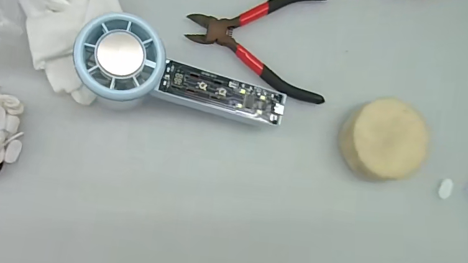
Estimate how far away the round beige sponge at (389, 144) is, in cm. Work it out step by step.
Opposite edges: (338, 139), (429, 139)
Actual size ≈ 7.4 cm
Apparent size = 429 − 338 = 91 px
Focal length ≈ 360 px
Depth = focal length × actual size ÷ apparent size = 360 × 7.4 ÷ 91 = 29.3 cm
